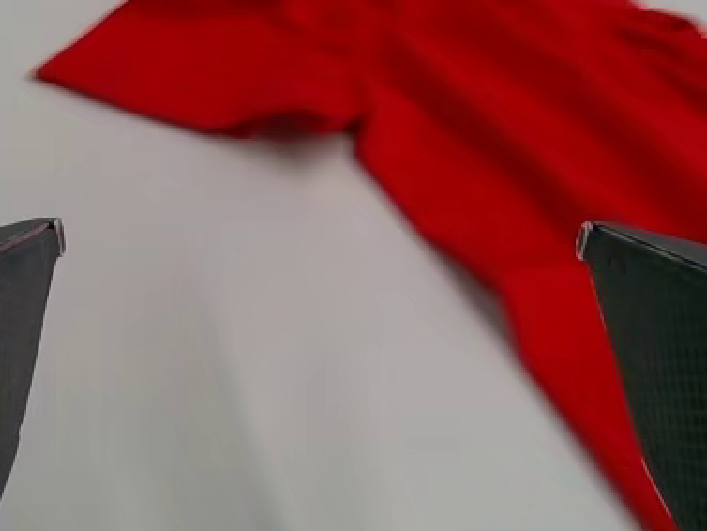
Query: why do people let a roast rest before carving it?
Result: resting helps the meat hold on to its juices when it's cut.
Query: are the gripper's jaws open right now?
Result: yes, the two jaws are spread wide apart.
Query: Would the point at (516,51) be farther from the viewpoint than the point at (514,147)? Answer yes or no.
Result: Yes
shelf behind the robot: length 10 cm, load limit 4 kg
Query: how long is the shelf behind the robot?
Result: the shelf is 10 cm long.
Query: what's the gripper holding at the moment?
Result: nothing, it looks empty
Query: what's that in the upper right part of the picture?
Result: a piece of red fabric
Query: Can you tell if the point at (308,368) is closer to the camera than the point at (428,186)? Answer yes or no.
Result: Yes
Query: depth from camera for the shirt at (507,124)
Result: 0.294 meters
